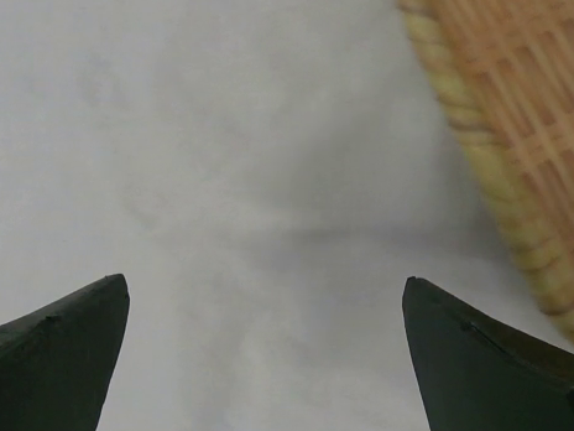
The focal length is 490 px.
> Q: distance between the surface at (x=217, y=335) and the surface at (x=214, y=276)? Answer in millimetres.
27
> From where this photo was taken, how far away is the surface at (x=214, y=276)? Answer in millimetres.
206
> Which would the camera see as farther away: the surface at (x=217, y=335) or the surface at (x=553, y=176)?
surface at (x=217, y=335)
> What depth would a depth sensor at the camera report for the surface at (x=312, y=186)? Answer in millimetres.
183
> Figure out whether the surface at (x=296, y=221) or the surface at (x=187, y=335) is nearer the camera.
surface at (x=296, y=221)
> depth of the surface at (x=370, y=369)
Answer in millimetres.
189
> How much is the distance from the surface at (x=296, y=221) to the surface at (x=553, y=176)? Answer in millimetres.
88
